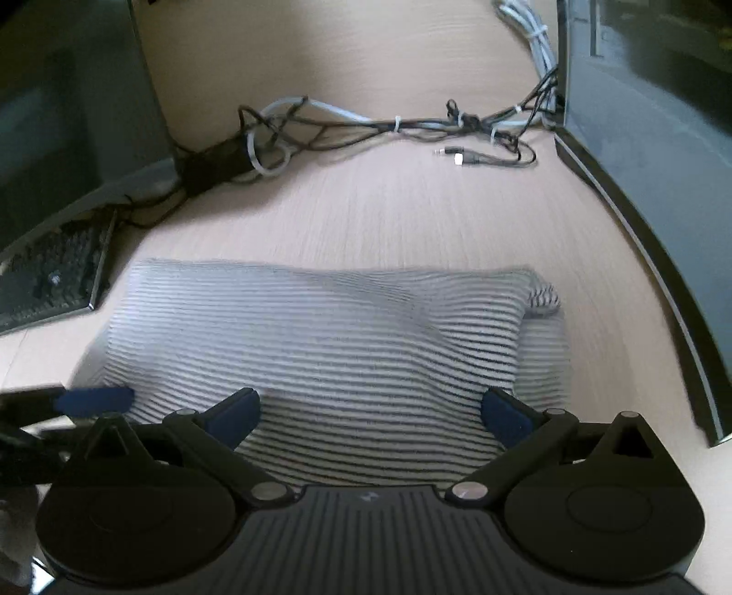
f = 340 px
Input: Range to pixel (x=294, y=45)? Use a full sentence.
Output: The camera sees pixel (x=294, y=45) at a depth of 0.332m.
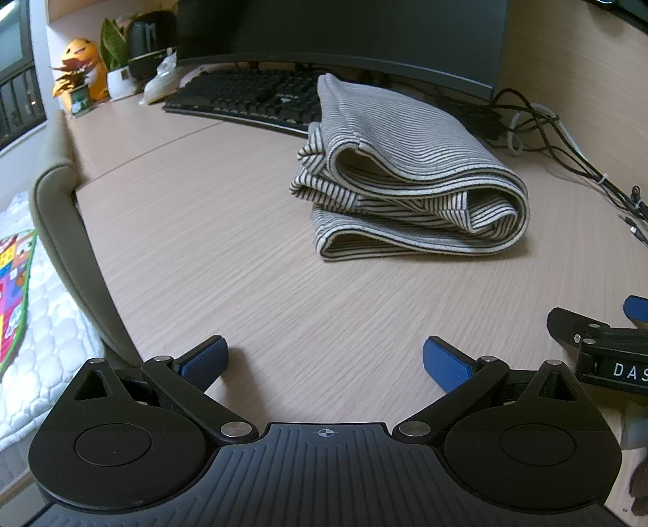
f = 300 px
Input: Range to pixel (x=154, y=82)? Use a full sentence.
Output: The camera sees pixel (x=154, y=82) at a depth of 0.507m.
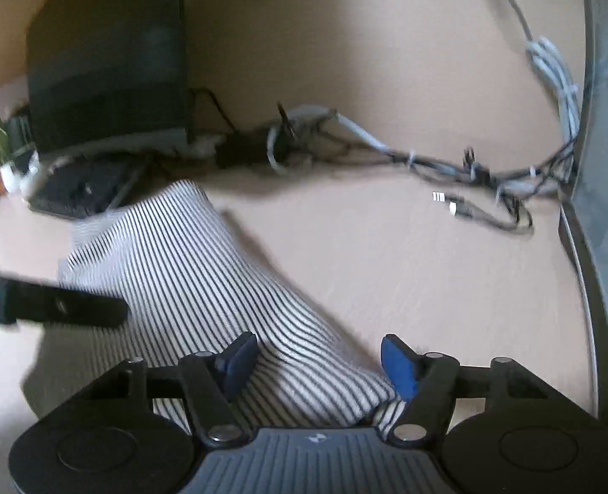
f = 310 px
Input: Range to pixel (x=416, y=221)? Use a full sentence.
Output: The camera sees pixel (x=416, y=221) at a depth of 0.292m.
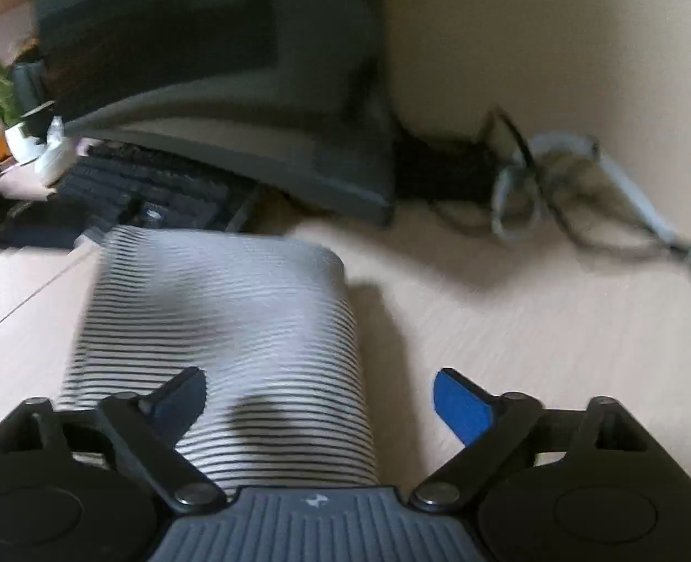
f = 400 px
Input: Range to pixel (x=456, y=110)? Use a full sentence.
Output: The camera sees pixel (x=456, y=110) at a depth of 0.358m.
